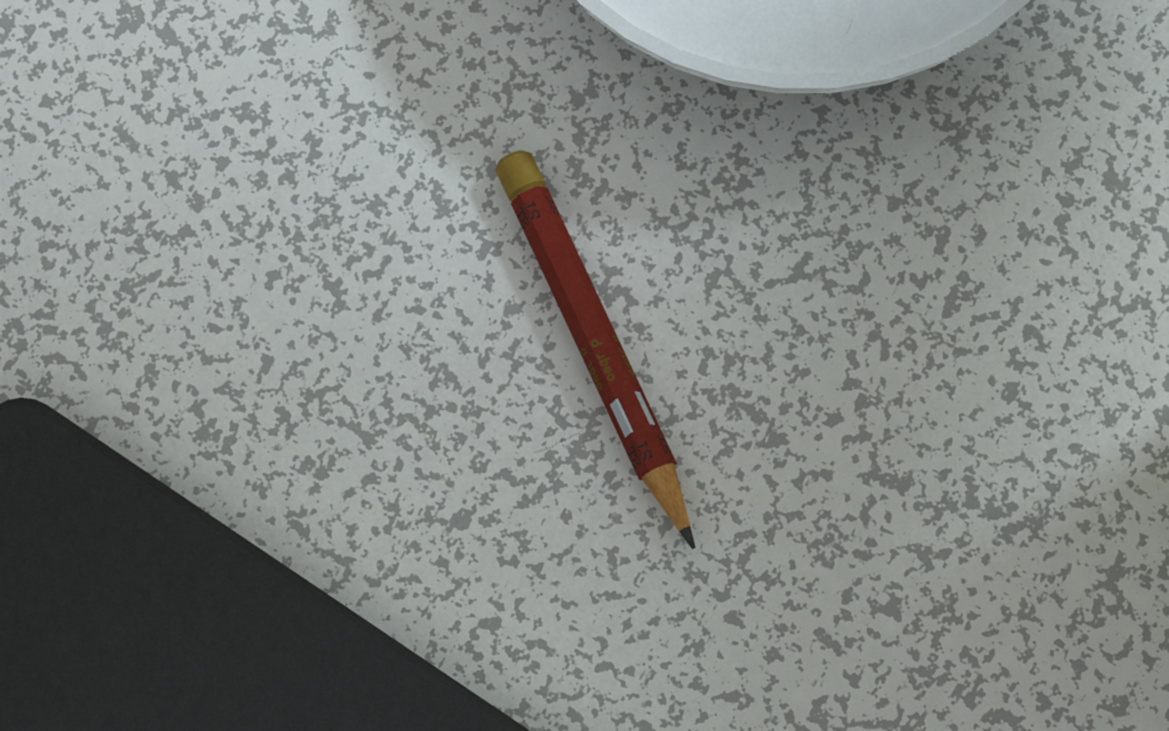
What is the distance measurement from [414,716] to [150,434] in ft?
0.255

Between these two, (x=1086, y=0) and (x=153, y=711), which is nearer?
(x=153, y=711)

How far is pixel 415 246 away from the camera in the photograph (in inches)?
21.01

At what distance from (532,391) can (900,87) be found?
0.096 meters

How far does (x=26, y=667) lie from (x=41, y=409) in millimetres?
49

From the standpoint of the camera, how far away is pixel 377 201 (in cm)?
53.6

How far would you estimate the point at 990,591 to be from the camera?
0.513 m

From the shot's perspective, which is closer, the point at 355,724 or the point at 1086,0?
the point at 355,724

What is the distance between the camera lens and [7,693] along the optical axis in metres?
0.496

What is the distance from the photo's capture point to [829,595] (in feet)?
1.682

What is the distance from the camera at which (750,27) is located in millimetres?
540

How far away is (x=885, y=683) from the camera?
19.99 inches

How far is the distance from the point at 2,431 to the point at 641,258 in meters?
0.126

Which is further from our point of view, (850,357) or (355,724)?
(850,357)

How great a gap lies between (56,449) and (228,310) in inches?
1.75

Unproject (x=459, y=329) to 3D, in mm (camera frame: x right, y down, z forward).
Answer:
(-24, -7, 528)

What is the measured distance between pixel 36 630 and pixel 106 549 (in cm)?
1.9

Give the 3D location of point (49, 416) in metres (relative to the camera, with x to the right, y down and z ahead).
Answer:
(-0.100, 0.009, 0.512)

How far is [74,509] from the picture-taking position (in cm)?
50.6

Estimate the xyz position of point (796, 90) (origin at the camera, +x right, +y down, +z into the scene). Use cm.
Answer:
(4.0, -5.1, 51.3)

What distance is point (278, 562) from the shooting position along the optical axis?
50.5 centimetres
